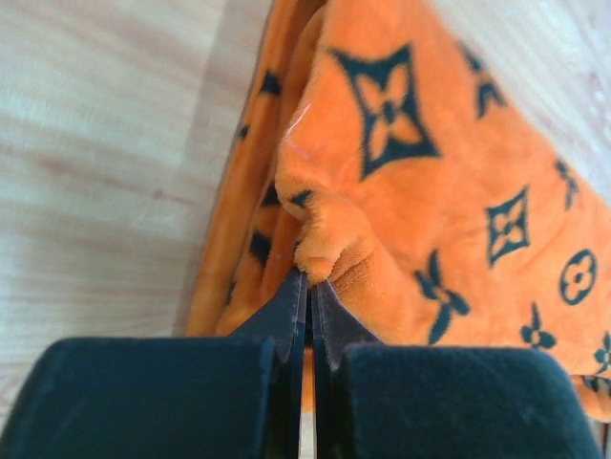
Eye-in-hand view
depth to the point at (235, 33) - 17.5 cm
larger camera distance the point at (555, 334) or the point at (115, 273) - the point at (555, 334)
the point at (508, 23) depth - 33.4 cm
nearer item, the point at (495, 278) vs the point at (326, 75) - the point at (326, 75)
